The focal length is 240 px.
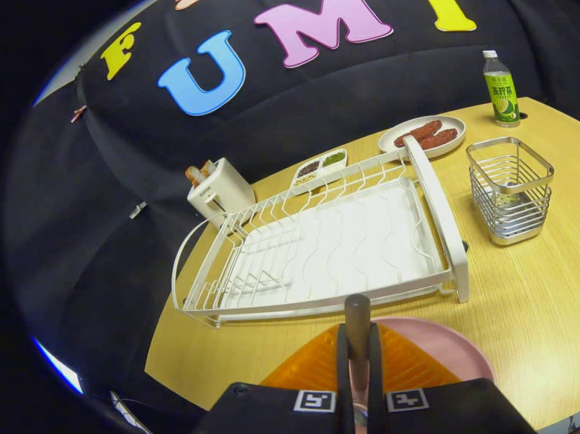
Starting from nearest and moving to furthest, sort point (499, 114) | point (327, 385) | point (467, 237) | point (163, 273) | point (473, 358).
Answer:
1. point (327, 385)
2. point (473, 358)
3. point (467, 237)
4. point (499, 114)
5. point (163, 273)

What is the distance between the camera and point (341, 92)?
0.643 m

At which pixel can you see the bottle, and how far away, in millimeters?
[502,90], 285 millimeters

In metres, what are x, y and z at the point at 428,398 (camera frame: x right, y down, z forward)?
(0.039, 0.070, 0.048)

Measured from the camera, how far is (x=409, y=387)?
0.062m

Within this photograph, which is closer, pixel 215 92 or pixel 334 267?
pixel 334 267

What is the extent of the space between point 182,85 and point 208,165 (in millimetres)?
396

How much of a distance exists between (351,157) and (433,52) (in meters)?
0.490

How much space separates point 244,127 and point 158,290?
2.632 ft

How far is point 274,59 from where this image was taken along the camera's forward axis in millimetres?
599

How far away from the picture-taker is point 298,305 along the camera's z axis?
265 mm

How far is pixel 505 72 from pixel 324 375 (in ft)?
2.000

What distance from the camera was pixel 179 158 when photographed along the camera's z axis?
0.878m

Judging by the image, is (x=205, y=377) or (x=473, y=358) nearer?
(x=473, y=358)

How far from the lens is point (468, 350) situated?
0.472ft

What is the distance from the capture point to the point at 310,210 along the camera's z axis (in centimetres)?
51.4

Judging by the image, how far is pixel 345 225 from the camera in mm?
413

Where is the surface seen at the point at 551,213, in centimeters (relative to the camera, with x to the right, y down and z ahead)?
(32.4, -1.2, 17.5)
